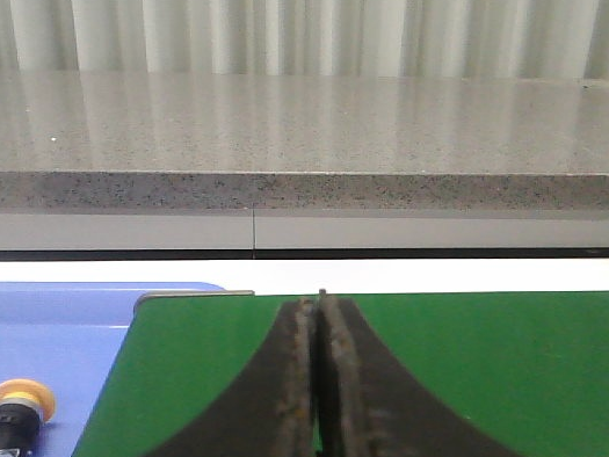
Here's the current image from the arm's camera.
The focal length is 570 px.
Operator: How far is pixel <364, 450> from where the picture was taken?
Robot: 6.9 cm
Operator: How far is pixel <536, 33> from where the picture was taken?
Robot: 102.2 cm
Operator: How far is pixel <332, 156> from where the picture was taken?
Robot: 60.5 cm
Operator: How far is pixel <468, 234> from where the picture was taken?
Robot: 58.9 cm
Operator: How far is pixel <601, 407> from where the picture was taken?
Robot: 29.5 cm
